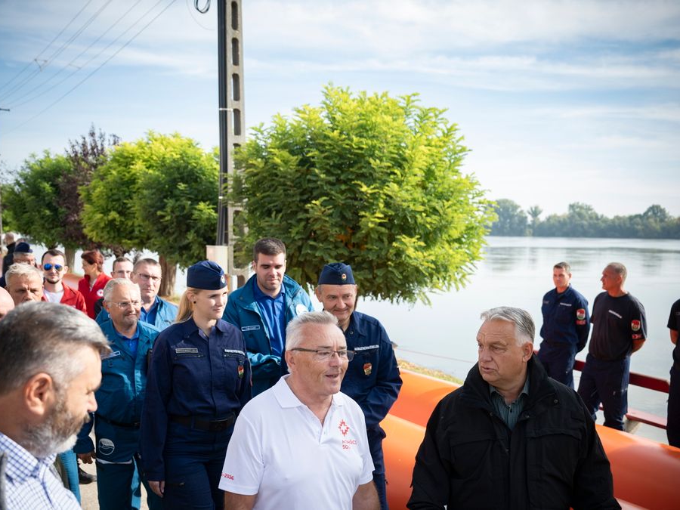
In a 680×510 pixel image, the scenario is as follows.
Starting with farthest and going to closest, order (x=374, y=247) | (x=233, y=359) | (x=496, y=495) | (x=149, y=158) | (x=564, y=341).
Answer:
(x=149, y=158) → (x=374, y=247) → (x=564, y=341) → (x=233, y=359) → (x=496, y=495)

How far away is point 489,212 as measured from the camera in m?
11.4

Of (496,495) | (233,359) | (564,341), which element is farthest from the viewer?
(564,341)

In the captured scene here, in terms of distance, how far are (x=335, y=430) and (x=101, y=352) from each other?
1.39m

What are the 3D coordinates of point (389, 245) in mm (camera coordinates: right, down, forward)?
(910, -183, 10488)

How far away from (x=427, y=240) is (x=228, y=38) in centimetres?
529

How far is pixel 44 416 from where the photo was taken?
143 centimetres

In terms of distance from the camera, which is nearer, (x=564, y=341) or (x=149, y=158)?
(x=564, y=341)

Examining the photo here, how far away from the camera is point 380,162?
10.3 meters

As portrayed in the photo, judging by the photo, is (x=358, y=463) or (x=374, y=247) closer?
(x=358, y=463)

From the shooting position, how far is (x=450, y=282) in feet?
36.6

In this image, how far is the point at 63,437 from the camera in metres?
1.48

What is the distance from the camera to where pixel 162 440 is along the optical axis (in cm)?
340

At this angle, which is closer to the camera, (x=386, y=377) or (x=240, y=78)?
(x=386, y=377)

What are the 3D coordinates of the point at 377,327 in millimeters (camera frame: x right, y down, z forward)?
(262, 512, 3993)

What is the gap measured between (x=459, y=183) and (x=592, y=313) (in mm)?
4213

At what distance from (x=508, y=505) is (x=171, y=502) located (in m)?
2.02

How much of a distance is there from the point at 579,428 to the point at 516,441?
306 mm

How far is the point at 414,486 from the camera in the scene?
281 cm

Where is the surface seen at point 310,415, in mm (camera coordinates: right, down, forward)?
(-139, 755, 2653)

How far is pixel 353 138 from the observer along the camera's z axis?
34.0 ft

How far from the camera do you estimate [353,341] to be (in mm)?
3882

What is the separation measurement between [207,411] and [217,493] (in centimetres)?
55
